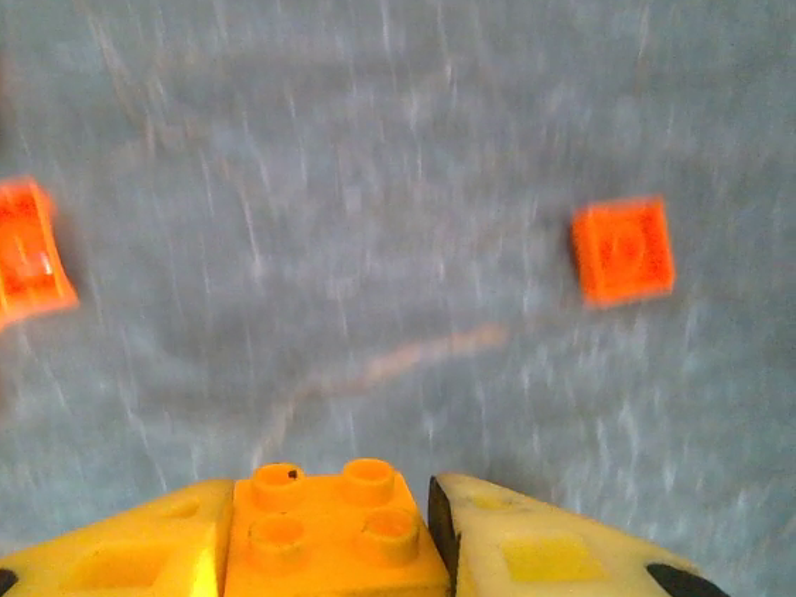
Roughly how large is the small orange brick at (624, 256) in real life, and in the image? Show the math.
Physical size ≈ 3.5 cm
Opposite edges: (615, 203), (632, 300)
Size in the image = √((632 - 615)² + (300 - 203)²) = 98 px
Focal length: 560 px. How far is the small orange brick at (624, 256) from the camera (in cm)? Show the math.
Distance from the camera = focal length × physical size / size in the image = 560 × 3.5 / 98 = 20.0 cm
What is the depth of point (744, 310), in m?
0.223
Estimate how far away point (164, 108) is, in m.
0.177
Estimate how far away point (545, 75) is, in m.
0.208
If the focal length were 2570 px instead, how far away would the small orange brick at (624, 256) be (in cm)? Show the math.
Distance from the camera = focal length × physical size / size in the image = 2570 × 3.5 / 98 = 91.8 cm
